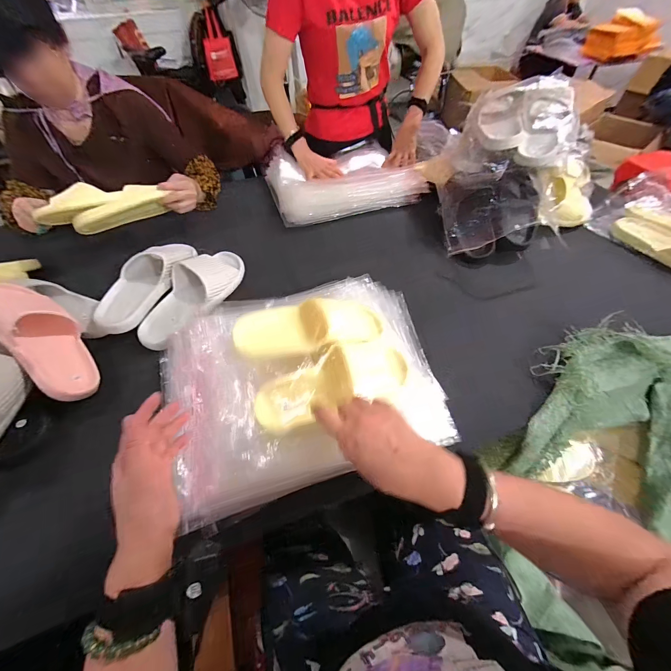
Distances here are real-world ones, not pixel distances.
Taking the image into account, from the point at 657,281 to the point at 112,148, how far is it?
1484mm

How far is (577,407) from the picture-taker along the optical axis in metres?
0.488

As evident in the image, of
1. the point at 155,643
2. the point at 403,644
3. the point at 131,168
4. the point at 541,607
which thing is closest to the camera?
the point at 155,643

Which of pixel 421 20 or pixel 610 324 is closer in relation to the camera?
pixel 610 324

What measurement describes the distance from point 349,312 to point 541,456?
1.352 feet

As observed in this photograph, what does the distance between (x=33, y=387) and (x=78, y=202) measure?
1.402ft

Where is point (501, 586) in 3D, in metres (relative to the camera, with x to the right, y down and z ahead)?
(0.264, 0.399, 0.471)

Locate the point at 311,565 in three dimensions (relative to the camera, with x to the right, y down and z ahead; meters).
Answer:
(-0.042, 0.398, 0.511)

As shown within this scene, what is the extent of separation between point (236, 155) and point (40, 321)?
1065mm

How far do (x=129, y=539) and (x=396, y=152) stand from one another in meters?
1.130

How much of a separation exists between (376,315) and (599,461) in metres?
0.640

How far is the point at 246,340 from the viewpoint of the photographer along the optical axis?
0.494m

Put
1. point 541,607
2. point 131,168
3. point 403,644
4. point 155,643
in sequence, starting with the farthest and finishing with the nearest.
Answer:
point 131,168 > point 541,607 > point 403,644 > point 155,643

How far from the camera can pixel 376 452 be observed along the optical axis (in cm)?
31.0

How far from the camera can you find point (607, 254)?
73.2 cm

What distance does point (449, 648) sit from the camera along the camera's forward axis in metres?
0.290

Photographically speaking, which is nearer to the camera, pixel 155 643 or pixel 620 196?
pixel 155 643

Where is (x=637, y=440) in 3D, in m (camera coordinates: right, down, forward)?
(0.671, 0.234, 0.657)

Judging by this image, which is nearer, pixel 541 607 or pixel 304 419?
pixel 304 419

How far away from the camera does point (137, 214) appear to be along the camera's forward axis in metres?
0.731

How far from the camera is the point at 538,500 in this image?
0.300 metres

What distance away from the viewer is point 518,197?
65.5 cm

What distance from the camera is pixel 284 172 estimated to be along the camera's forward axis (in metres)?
0.866
